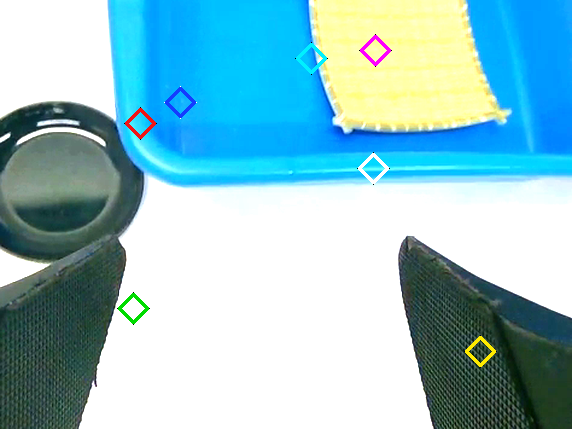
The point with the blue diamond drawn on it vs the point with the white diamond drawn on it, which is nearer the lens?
point with the white diamond drawn on it
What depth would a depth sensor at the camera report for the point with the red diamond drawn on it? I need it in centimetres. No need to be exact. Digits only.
32
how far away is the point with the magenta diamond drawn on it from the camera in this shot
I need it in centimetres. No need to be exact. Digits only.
54
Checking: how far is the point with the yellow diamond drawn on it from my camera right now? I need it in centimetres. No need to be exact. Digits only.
9
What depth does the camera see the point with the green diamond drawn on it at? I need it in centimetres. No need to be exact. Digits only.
43
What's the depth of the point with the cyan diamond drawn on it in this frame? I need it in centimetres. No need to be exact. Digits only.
52
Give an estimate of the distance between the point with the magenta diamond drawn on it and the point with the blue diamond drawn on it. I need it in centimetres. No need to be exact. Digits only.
24
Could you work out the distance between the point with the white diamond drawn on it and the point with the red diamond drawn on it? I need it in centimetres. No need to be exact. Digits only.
17
